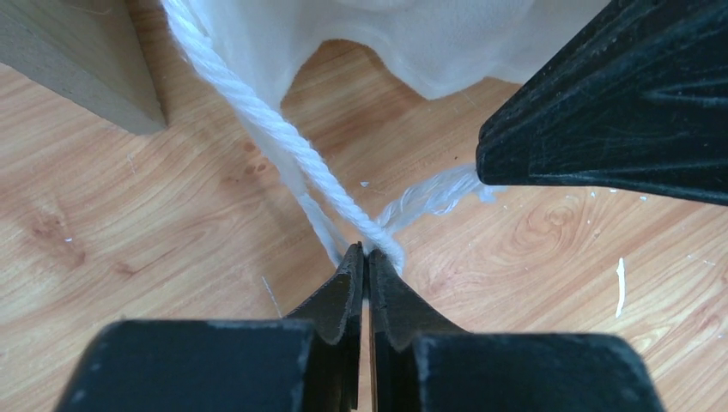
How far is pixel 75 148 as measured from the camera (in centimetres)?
16.3

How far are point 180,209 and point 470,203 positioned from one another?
0.143 meters

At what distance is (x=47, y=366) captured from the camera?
158mm

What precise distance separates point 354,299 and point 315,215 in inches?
3.63

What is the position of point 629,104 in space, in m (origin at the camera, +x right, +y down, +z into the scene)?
(0.049, -0.020, 0.069)

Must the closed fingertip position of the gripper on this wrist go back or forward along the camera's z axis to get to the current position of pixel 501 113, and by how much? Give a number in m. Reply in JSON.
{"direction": "back", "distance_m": 0.062}

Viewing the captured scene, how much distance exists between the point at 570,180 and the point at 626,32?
0.032 meters

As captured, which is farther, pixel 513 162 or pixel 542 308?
pixel 542 308

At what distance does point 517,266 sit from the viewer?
20.1 cm

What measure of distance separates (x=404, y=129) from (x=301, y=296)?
9.9cm

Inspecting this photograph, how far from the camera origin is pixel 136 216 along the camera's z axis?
6.56 inches

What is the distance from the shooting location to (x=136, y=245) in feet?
0.545

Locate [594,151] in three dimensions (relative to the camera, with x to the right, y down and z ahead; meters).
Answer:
(0.048, -0.013, 0.080)

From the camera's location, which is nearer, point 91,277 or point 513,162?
point 513,162

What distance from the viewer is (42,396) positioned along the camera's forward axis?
157mm

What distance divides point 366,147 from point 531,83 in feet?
0.368

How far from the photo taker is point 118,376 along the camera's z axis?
0.031 meters

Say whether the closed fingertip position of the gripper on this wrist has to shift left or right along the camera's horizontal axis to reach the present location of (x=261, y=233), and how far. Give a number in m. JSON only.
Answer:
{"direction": "left", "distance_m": 0.051}

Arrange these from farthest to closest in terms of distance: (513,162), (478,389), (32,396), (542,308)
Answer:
(542,308) > (32,396) > (513,162) > (478,389)

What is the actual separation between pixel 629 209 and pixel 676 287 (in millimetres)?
56

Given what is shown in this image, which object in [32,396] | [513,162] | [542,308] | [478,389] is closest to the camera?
[478,389]

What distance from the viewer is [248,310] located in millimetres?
174

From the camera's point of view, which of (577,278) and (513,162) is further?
(577,278)

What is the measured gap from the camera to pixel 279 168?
0.563 feet

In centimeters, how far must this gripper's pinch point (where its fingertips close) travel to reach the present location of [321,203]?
4.3

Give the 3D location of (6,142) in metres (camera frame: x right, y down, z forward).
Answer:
(-0.157, -0.029, 0.158)

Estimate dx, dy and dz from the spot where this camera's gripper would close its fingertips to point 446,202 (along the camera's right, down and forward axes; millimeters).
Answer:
(41, -21, 45)
